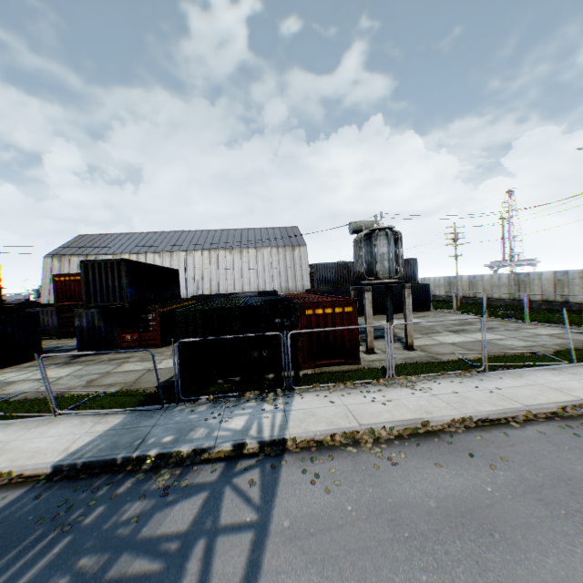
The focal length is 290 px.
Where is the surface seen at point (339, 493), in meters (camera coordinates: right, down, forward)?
(0.91, 3.84, 5.55)

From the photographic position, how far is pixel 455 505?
201 inches

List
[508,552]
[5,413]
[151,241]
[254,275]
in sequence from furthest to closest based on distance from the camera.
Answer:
1. [151,241]
2. [254,275]
3. [5,413]
4. [508,552]

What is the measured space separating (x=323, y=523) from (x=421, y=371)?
8.31 metres

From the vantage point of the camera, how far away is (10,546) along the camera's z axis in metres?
4.80

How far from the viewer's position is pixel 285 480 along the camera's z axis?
600 centimetres

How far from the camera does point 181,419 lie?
28.5 ft

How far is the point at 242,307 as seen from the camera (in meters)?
12.4

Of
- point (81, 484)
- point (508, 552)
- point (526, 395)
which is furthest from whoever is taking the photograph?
point (526, 395)

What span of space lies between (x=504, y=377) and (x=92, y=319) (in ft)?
74.2

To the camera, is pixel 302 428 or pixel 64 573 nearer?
pixel 64 573

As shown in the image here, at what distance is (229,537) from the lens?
185 inches

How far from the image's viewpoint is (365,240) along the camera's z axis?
53.6ft

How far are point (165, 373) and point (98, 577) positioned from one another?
32.5 feet

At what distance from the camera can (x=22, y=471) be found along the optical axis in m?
6.67

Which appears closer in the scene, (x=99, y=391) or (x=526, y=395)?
(x=526, y=395)

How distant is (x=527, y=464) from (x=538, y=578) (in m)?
2.82

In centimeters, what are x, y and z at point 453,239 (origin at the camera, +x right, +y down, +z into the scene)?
(1850, -599, 3334)

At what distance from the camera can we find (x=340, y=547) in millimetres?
4430

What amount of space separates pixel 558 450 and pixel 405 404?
3390 mm

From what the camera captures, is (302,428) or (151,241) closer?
(302,428)

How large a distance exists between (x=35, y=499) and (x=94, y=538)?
2.16m

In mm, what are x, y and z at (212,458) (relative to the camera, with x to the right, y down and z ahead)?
(-1872, 3972, 6926)
